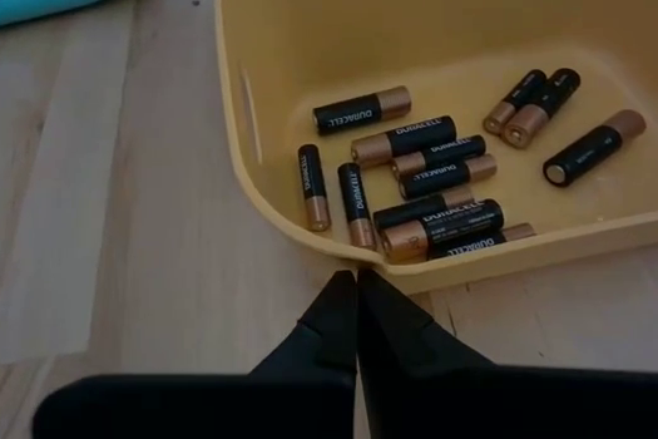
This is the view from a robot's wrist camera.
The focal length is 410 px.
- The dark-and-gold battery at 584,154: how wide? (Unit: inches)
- The dark-and-gold battery at 584,154: about 0.5 in.
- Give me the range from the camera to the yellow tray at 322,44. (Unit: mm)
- Its depth is about 199 mm.
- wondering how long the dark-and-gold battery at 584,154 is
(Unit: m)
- 0.052 m.
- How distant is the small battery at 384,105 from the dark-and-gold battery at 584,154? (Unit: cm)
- The distance is about 9.1 cm.
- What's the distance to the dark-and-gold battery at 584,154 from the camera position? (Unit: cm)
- Roughly 17.6 cm.
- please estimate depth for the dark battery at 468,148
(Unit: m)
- Depth: 0.186 m.
